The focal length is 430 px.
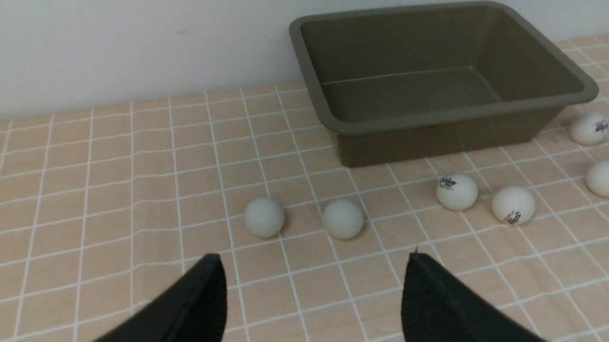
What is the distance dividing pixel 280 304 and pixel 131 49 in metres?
0.357

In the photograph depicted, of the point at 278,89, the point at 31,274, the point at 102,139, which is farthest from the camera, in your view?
the point at 278,89

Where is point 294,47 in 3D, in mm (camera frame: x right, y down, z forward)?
(-14, -149, 495)

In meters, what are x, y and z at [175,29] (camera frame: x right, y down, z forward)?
(-0.156, -0.176, 0.516)

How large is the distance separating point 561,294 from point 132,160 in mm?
456

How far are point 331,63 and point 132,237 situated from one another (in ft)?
1.081

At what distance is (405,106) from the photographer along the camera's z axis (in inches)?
21.78

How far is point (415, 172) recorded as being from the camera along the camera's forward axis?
48.5 centimetres

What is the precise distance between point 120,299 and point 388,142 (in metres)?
0.294

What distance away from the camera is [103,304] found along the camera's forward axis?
375 mm

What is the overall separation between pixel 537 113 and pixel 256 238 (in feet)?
1.035

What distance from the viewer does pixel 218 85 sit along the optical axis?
23.10 inches

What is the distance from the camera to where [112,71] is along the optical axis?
0.537 meters

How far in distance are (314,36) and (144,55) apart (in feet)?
0.694

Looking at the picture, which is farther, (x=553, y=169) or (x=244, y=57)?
(x=244, y=57)

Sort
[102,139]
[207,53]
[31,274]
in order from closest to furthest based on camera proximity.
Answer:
[31,274], [102,139], [207,53]

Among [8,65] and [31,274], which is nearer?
[31,274]

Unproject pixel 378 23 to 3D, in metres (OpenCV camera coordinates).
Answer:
(0.092, -0.196, 0.548)

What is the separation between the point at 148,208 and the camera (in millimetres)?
443

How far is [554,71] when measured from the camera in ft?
1.582

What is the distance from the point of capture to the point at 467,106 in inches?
21.79

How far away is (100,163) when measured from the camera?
1.596ft

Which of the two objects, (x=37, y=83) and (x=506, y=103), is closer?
(x=506, y=103)
